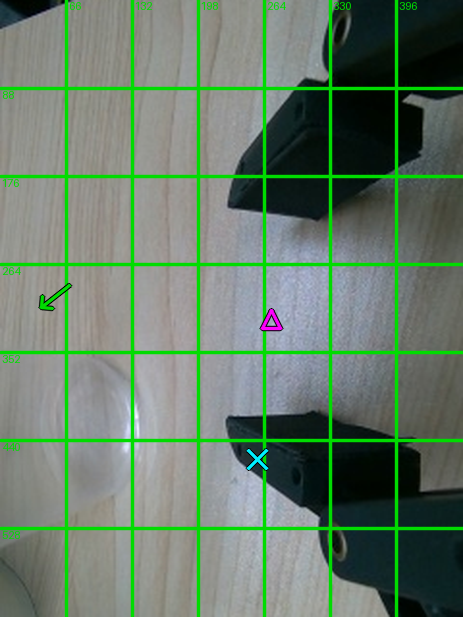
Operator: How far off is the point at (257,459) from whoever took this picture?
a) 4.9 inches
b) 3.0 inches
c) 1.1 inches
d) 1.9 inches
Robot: b
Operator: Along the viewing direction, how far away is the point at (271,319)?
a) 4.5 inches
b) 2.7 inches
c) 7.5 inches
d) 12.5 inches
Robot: a
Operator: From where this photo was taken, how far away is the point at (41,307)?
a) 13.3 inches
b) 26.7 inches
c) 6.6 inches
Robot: c
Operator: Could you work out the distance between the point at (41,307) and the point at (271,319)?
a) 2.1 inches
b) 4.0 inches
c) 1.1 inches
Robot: b
